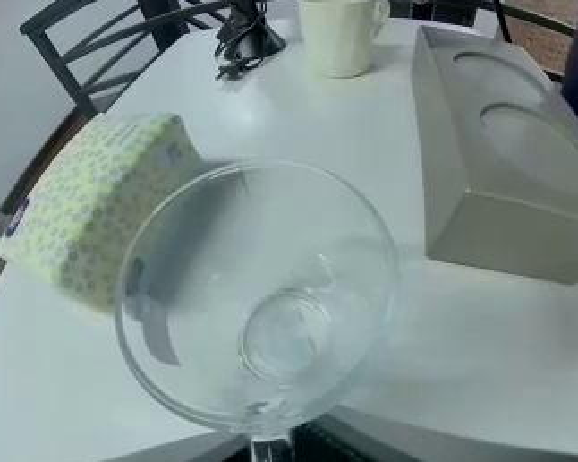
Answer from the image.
<question>Distance, the spot at 140,201 to the spot at 507,149 in centimeters?</question>
<answer>21.3</answer>
<question>Ranking the spot at 394,443 and the spot at 489,221 by distance from the camera, which comes out farther?</question>
<answer>spot at 489,221</answer>
<question>Which of the two, the spot at 140,201 or the spot at 376,158, is further from the camera?</question>
<answer>spot at 376,158</answer>
<question>is the spot at 280,63 further away than 90 cm from cam
Return a boolean.</question>
<answer>False</answer>
<question>Let me know the depth of the spot at 507,149. I need it in centimeters.</question>
<answer>13.0</answer>
<question>distance the spot at 149,414 and the spot at 376,158
I need it in centimeters.</question>
<answer>25.9</answer>
